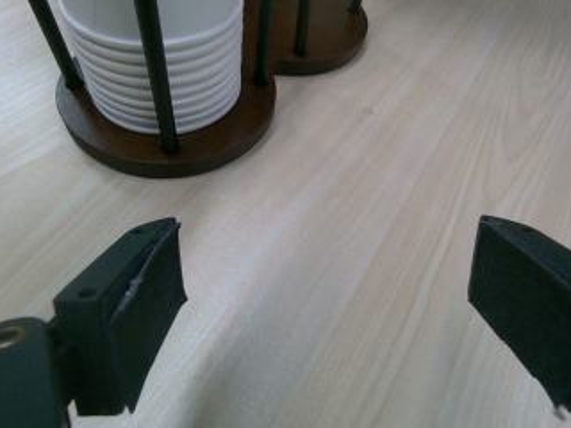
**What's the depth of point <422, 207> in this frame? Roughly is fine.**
About 19 centimetres.

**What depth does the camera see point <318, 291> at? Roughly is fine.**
It's roughly 16 centimetres from the lens.

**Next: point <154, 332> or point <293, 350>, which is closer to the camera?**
Should be point <154, 332>.

